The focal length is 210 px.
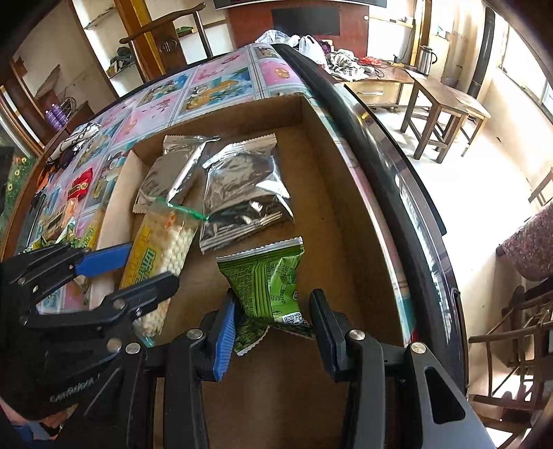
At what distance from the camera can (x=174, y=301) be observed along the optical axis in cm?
14.1

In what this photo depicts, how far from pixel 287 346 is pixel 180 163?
17.1 centimetres

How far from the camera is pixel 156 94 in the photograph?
36.2cm

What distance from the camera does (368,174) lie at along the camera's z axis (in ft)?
0.568

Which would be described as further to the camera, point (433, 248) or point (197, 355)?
point (433, 248)

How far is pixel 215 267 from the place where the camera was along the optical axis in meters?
0.147

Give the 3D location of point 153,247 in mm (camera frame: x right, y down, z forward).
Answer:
(-83, 7, 130)

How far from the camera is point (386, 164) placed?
0.173 m

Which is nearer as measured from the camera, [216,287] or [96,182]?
[216,287]

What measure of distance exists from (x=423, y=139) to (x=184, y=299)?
4.795 ft

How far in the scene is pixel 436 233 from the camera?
0.486 ft

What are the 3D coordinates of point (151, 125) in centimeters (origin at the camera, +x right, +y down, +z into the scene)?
(-20.6, -19.1, 28.1)

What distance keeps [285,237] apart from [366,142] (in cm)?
13.5

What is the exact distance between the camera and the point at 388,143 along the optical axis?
0.671ft

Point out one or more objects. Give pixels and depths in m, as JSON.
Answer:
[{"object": "puffy green packet", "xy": [270, 280], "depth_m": 0.107}]

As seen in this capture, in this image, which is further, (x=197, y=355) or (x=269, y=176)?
(x=269, y=176)

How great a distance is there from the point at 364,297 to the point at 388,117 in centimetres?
175.4

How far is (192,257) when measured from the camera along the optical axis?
154 millimetres
